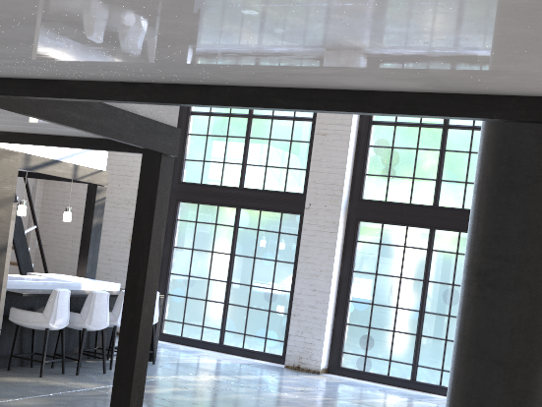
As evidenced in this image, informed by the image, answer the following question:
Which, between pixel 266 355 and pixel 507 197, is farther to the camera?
pixel 266 355

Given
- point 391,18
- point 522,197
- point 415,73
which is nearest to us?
point 391,18

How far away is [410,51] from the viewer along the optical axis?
2.57 meters

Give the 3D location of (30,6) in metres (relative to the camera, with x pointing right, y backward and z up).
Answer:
(-0.71, -2.59, 0.58)

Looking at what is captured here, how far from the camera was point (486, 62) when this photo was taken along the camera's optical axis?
258 cm

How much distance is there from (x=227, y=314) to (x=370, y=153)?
323 cm

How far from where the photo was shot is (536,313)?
3.62 meters

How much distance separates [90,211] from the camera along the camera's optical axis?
11.4m

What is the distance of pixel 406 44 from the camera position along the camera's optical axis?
249 centimetres

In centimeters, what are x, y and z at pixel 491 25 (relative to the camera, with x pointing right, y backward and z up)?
(55, -220, 44)

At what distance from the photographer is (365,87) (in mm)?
3187

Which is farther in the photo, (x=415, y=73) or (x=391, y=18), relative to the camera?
(x=415, y=73)

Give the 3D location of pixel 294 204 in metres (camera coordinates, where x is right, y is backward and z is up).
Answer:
(0.34, -12.78, -0.02)

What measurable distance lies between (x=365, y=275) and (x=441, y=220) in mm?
1322

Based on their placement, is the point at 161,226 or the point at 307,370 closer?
the point at 161,226

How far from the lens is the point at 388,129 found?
12340 millimetres

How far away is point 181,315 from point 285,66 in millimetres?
10836

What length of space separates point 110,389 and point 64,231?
5816 millimetres

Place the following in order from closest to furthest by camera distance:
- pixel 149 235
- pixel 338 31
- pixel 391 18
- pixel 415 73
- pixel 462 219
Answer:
pixel 391 18 → pixel 338 31 → pixel 415 73 → pixel 149 235 → pixel 462 219

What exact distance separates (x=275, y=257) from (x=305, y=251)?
0.69m

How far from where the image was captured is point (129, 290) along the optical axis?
19.1 ft

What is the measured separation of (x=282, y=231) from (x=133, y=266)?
7.14m

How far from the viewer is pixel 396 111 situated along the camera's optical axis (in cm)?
317
